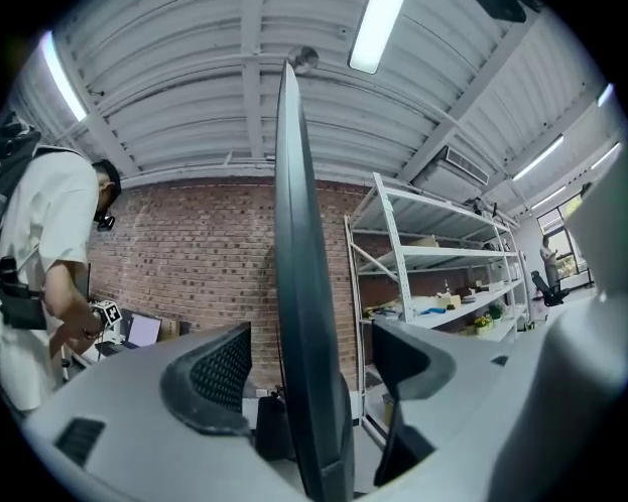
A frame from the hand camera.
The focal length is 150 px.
Query: Range to the spot at pixel (x=423, y=291)?
(a) 0.8 meters
(b) 1.4 meters
Result: (b) 1.4 meters
Query: What's the camera's distance to the spot at pixel (x=396, y=215)?
(a) 0.8 meters
(b) 2.4 meters
(c) 1.7 meters
(d) 1.2 meters
Result: (d) 1.2 meters
Query: Can you see whether the spot at pixel (x=258, y=181) or the spot at pixel (x=200, y=302) is farther from the camera?
(a) the spot at pixel (x=258, y=181)
(b) the spot at pixel (x=200, y=302)
Result: (a) the spot at pixel (x=258, y=181)
Query: What's the range from the camera to the spot at pixel (x=437, y=262)?
(a) 0.8 meters
(b) 1.2 meters
Result: (b) 1.2 meters
Query: Please tell me the depth of the spot at pixel (x=256, y=137) as seen from the camera.
(a) 0.3 meters
(b) 1.3 meters
(c) 0.2 meters
(d) 0.7 meters
Result: (b) 1.3 meters
Query: What's the distance from my viewpoint to the spot at pixel (x=268, y=375)?
(a) 2.1 meters
(b) 4.6 meters
(c) 1.0 meters
Result: (c) 1.0 meters
Query: I want to know how far the spot at pixel (x=396, y=215) is from the spot at pixel (x=268, y=375).
(a) 0.8 meters
(b) 1.7 meters
Result: (b) 1.7 meters
